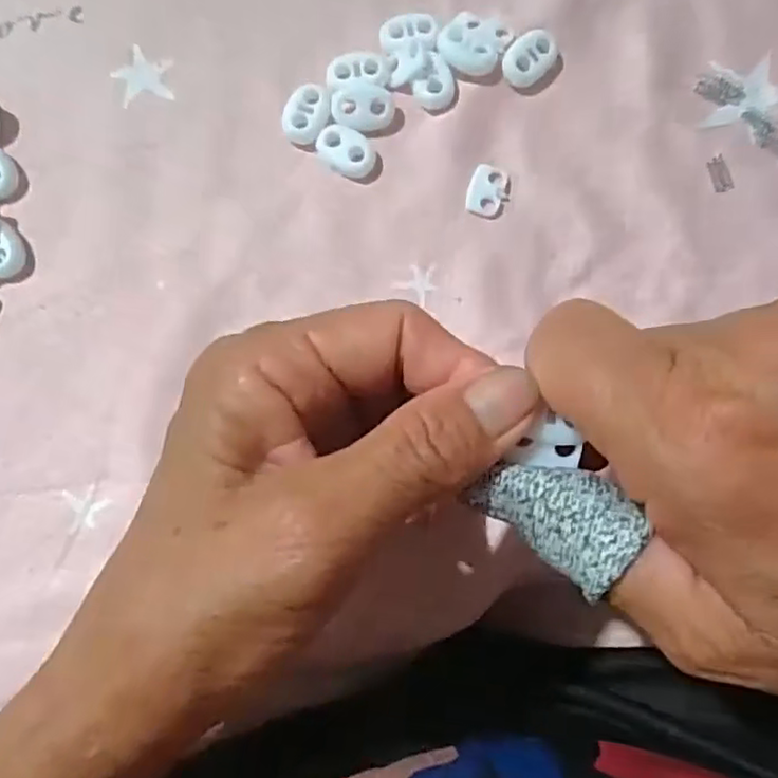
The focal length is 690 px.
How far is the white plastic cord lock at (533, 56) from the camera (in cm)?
24.5
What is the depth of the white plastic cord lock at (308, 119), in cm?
24.5
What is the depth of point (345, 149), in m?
0.240
